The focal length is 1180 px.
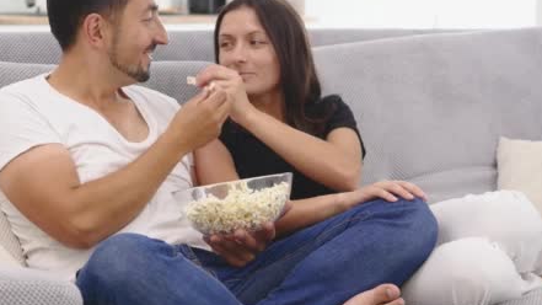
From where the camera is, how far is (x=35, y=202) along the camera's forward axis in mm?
2003

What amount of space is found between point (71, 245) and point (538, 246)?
2.97ft

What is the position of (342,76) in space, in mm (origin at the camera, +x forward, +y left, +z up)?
(2820, -171, 181)

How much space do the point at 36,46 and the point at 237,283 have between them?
2.29 feet

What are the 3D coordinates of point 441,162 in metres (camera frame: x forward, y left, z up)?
(2.92, -0.42, -0.03)

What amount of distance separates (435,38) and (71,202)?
4.56 ft

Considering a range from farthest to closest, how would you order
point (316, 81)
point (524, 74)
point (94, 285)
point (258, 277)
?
point (524, 74) → point (316, 81) → point (258, 277) → point (94, 285)

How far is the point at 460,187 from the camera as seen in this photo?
290 centimetres

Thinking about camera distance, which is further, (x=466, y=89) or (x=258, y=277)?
(x=466, y=89)

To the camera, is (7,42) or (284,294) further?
(7,42)

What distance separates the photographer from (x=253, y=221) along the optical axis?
81.2 inches

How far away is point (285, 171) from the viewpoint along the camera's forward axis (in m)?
2.43

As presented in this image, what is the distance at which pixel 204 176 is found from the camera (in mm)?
2360

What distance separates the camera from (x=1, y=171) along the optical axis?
2.04 metres

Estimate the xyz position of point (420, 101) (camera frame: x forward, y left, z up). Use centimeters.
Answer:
(295, -38, 13)

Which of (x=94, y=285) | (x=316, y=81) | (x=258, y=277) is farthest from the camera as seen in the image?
(x=316, y=81)

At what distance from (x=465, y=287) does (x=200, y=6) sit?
158 inches

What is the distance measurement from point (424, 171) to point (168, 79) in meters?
0.73

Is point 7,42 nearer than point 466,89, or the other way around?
point 7,42

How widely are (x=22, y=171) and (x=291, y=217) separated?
1.84ft

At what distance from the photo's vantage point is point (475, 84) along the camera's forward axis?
3.08 meters

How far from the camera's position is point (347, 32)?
10.3 feet

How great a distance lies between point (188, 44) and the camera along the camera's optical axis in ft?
8.82
